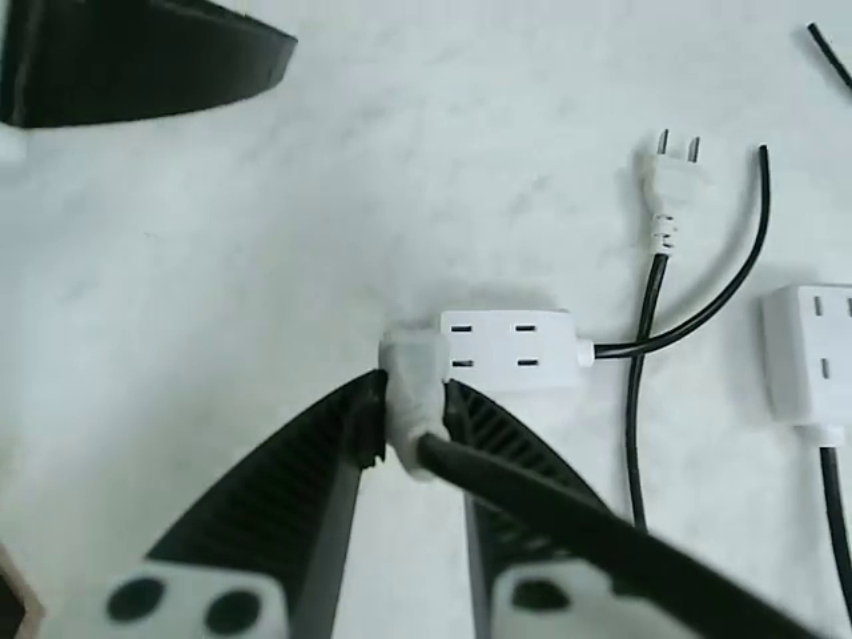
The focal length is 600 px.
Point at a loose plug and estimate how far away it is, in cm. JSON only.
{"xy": [672, 180], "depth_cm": 24.6}
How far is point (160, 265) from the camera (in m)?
0.23
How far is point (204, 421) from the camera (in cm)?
21.5
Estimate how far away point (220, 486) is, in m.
0.10
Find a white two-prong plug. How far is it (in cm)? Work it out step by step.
Pixel: (414, 378)
Edges: (386, 403), (443, 402)
Span in the image = √((443 - 386)² + (403 - 402)²) = 57 px
Physical span ≈ 1.2 cm
Distance from the camera = focal length · physical span / span in the image = 600 · 1.2 / 57 = 12.6 cm
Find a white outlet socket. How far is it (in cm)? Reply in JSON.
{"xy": [513, 345], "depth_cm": 20.7}
